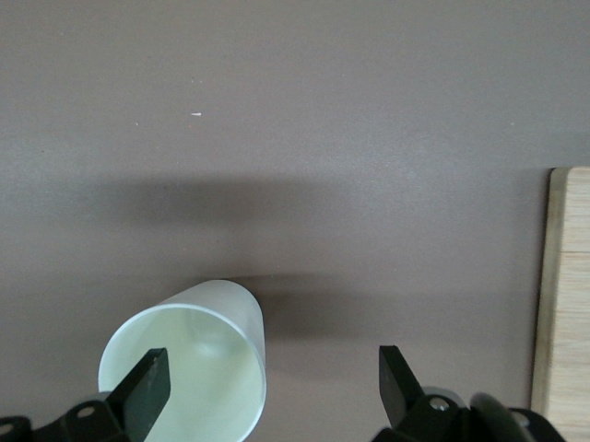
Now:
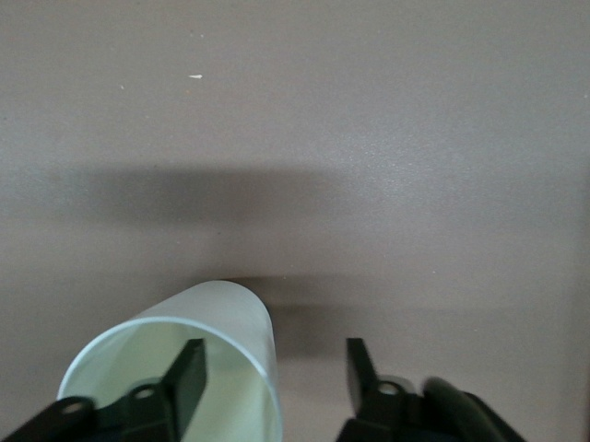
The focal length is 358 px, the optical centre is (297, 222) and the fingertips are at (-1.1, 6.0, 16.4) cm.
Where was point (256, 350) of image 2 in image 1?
[251, 335]
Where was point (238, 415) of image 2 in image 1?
[235, 386]
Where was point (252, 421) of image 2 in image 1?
[247, 393]
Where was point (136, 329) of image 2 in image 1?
[156, 314]
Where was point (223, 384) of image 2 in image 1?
[225, 362]
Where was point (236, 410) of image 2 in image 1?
[234, 383]
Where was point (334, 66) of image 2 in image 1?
[308, 104]
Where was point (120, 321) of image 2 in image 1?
[142, 309]
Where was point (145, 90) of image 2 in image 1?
[155, 126]
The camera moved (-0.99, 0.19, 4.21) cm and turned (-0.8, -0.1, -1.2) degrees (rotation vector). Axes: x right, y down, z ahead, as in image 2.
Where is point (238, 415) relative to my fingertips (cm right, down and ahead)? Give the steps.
In image 1: (235, 386)
Lens distortion: small
Corrected for the turn = (235, 386) rotated by (0.8, 0.1, 1.2) degrees = (233, 379)
Parallax in y = 379 - 415 = -36 px
Pixels from centre = 379 - 222 = 157 px
Depth = (focal length * move down - pixels from centre * move ahead) / parallax = (358 * 0.19 - 157 * 4.21) / (-36) = (68.02 - 660.97) / (-36) = -592.95 / (-36) = 16.5 cm
Right of the camera = (x - centre x) * depth / focal length = (238 - 297) * 16.5 / 358 = -2.7 cm
Down from the camera = (y - centre y) * depth / focal length = (415 - 222) * 16.5 / 358 = 8.9 cm
From the fingertips = (right, down, depth) - fingertips = (-2.7, 8.9, 16.5) - (-1.1, 6.0, 16.4) = (-1.6, 2.9, 0.1) cm
Would closing now pinch that exact spot? no
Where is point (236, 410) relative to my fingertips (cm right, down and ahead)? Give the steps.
In image 1: (234, 383)
Lens distortion: small
Corrected for the turn = (234, 383) rotated by (0.8, 0.1, 1.2) degrees = (232, 376)
Parallax in y = 376 - 410 = -34 px
Pixels from centre = 376 - 222 = 154 px
Depth = (focal length * move down - pixels from centre * move ahead) / parallax = (358 * 0.19 - 154 * 4.21) / (-34) = (68.02 - 648.34) / (-34) = -580.32 / (-34) = 17.1 cm
Right of the camera = (x - centre x) * depth / focal length = (236 - 297) * 17.1 / 358 = -2.9 cm
Down from the camera = (y - centre y) * depth / focal length = (410 - 222) * 17.1 / 358 = 9.0 cm
From the fingertips = (right, down, depth) - fingertips = (-2.9, 9.0, 17.1) - (-1.1, 6.0, 16.4) = (-1.8, 3.0, 0.7) cm
Would closing now pinch that exact spot? no
